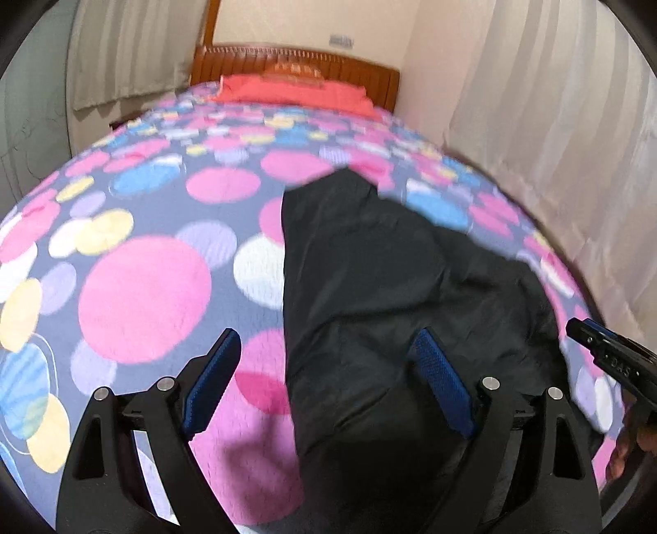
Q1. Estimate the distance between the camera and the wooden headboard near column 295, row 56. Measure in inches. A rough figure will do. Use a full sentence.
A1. The distance between the lens and the wooden headboard near column 295, row 56 is 50 inches.

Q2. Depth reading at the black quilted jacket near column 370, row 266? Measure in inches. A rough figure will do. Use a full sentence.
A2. Along the camera's viewing axis, the black quilted jacket near column 370, row 266 is 7 inches out.

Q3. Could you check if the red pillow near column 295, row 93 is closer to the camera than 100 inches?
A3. yes

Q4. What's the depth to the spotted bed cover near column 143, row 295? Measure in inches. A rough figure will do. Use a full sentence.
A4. The spotted bed cover near column 143, row 295 is at a depth of 8 inches.

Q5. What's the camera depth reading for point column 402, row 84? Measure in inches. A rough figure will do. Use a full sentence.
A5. Point column 402, row 84 lies at roughly 56 inches from the camera.

